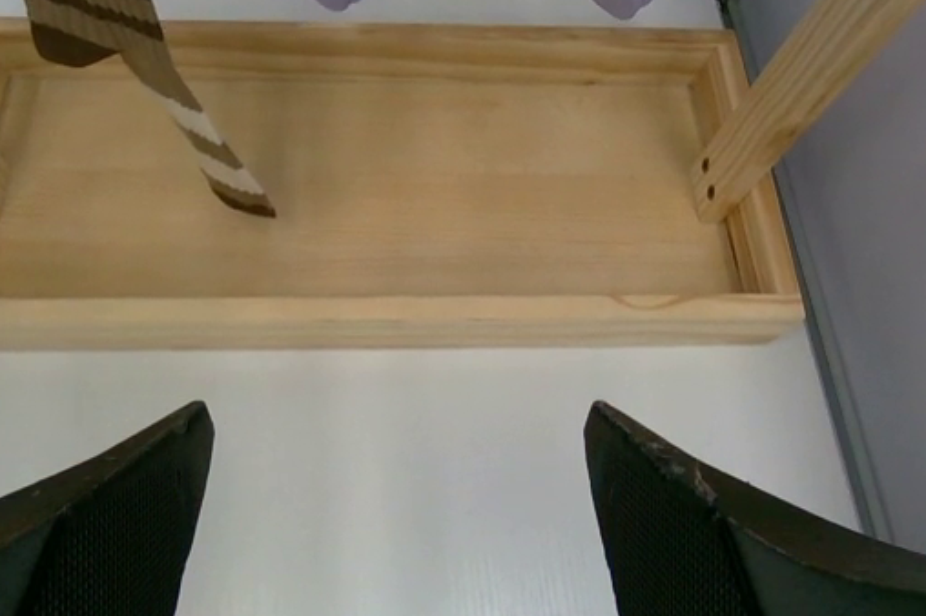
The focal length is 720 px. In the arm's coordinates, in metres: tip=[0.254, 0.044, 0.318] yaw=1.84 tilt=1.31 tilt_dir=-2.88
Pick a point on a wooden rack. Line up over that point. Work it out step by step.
Wooden rack: pixel (626, 261)
Spot straight below the gripper: (382, 569)
Offset right in the image ≈ 0.171 m
Offset up in the image ≈ 0.208 m
Image right, in the arm's axes = (cos(yaw), sin(yaw)) = (cos(1.84), sin(1.84)) = (-0.266, 0.964)
Image up, in the arm's axes = (-sin(yaw), cos(yaw)) = (-0.964, -0.266)
Move = offset right × image right + offset up × image up = 0.171 × (-0.266, 0.964) + 0.208 × (-0.964, -0.266) = (-0.246, 0.110) m
New position = tip + move = (0.254, 0.044) + (-0.246, 0.110) = (0.008, 0.154) m
Length of the move = √((-0.246)² + 0.110²) = 0.269 m
Lined up already (within 0.02 m)? 0.269 ≥ 0.02, so no
